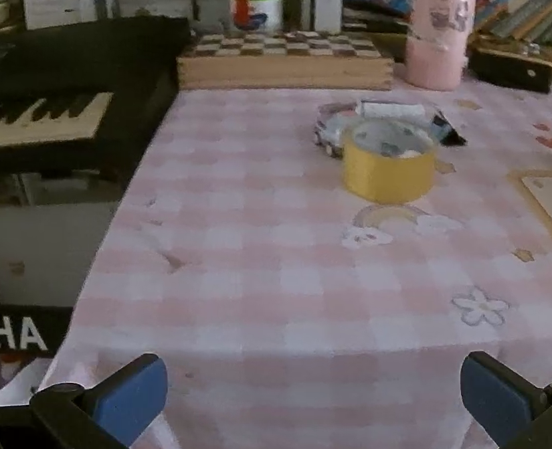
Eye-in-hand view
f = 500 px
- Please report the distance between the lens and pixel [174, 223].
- It's roughly 389mm from the lens.
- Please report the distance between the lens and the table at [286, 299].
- It's roughly 317mm from the lens.
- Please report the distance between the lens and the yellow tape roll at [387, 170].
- It's roughly 395mm from the lens.
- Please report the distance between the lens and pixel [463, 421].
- It's roughly 326mm from the lens.
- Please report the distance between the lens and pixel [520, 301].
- It's roughly 309mm from the lens.
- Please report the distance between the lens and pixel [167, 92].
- It's roughly 613mm from the lens.
